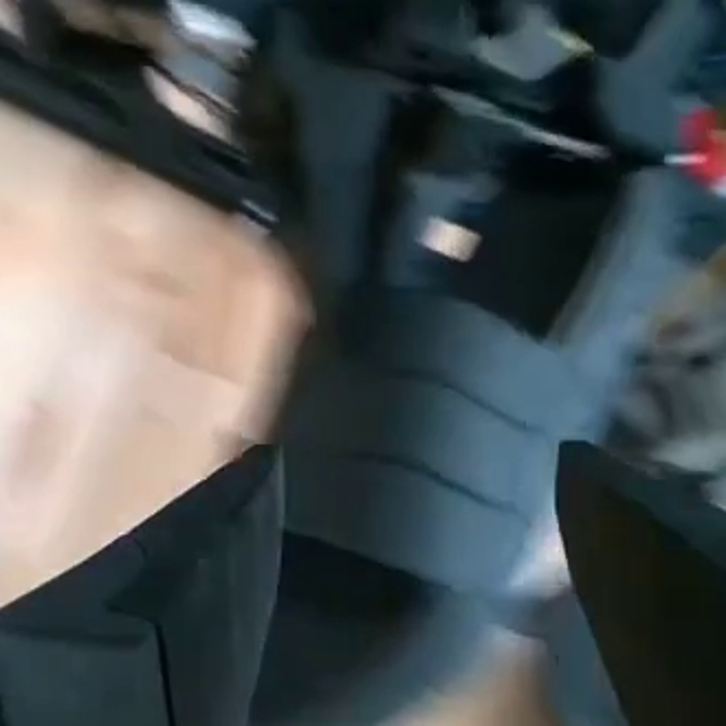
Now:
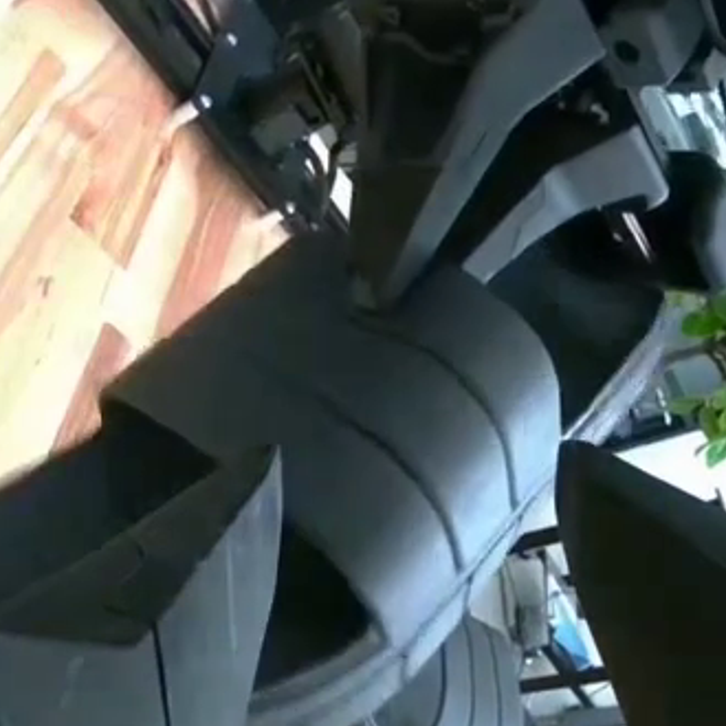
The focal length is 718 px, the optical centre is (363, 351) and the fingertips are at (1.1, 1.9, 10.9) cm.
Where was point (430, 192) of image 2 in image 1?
[312, 225]
